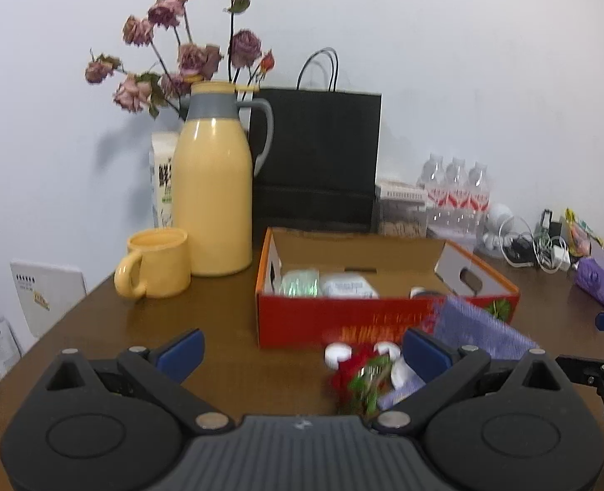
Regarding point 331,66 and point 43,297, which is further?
point 43,297

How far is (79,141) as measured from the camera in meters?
0.673

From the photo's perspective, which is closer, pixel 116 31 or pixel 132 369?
pixel 132 369

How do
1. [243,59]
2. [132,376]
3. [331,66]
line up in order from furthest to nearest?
[331,66] → [243,59] → [132,376]

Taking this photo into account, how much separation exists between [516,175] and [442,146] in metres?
0.249

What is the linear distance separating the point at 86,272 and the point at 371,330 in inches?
34.91

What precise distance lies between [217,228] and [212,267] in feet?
0.212

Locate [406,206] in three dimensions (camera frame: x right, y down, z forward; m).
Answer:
(0.203, -0.076, 0.576)

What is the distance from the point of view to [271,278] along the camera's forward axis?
1.284 ft

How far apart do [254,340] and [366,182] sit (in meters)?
0.383

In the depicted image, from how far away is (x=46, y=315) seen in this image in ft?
2.771

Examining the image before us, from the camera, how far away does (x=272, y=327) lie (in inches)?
12.53

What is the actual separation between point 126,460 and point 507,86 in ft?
3.059

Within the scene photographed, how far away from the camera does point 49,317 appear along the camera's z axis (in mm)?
848

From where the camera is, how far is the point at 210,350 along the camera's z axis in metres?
0.319

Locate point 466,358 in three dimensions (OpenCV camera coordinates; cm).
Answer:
(5.2, 3.5, 8.4)

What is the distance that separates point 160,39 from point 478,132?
32.70 inches

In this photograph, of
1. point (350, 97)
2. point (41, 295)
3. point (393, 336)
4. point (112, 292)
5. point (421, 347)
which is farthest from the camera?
point (41, 295)

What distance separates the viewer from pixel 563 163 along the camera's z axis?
66.4cm

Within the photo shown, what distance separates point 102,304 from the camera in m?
0.378

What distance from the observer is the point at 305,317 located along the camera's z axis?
12.35 inches

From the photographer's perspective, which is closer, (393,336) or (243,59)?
(393,336)

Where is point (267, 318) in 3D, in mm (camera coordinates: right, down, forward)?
(-36, 75, 313)
